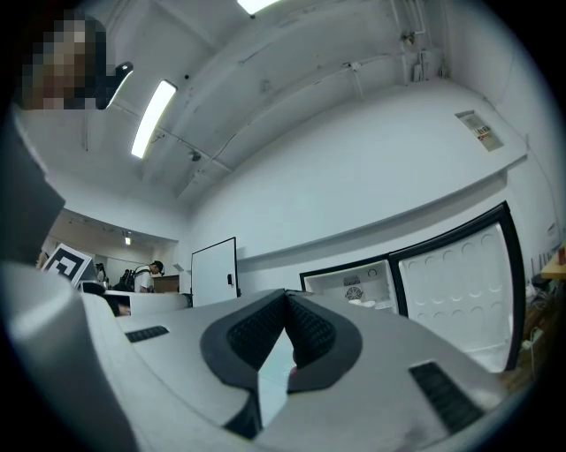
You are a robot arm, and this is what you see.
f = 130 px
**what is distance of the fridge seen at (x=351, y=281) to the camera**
25.4in

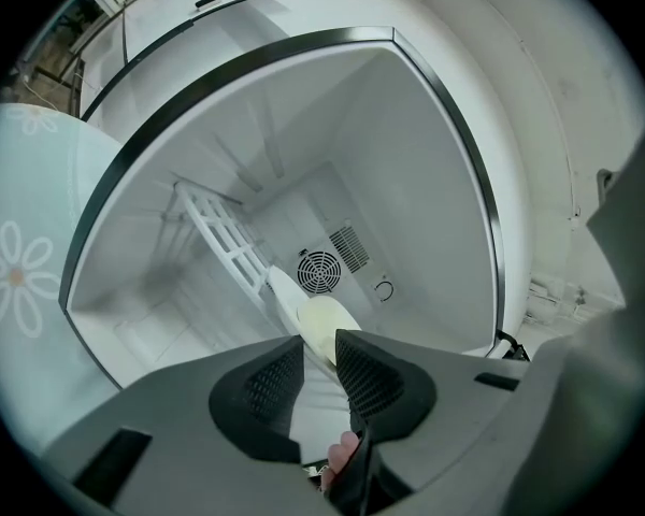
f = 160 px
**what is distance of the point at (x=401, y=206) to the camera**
7.2in

